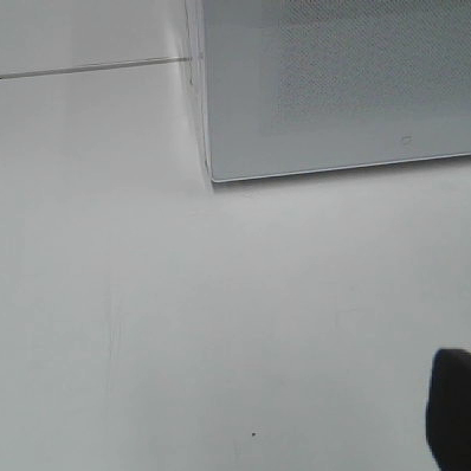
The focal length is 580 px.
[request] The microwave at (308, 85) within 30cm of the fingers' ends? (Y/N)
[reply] N
